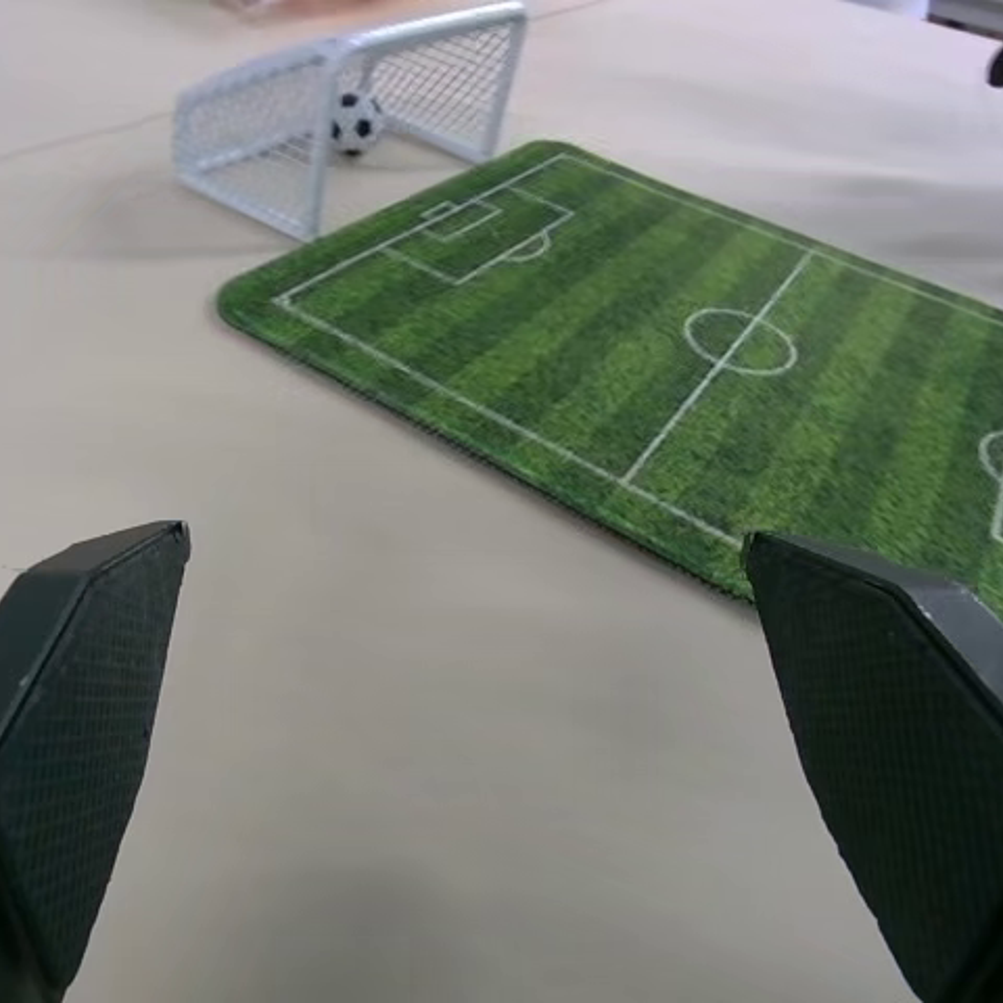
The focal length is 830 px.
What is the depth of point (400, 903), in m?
0.105
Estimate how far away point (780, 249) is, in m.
0.294
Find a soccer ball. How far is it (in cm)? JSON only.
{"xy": [360, 120], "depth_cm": 29.8}
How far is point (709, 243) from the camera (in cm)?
29.0
